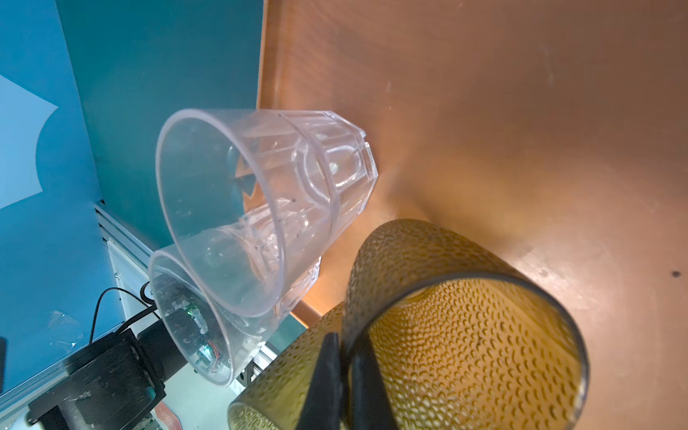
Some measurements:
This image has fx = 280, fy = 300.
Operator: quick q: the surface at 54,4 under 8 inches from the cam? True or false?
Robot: false
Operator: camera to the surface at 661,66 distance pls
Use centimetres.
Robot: 9.4
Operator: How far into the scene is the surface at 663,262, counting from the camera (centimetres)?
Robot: 11.5
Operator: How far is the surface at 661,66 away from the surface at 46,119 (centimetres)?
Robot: 63.2
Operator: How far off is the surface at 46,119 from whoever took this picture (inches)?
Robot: 15.3
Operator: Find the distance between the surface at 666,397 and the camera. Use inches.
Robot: 5.2
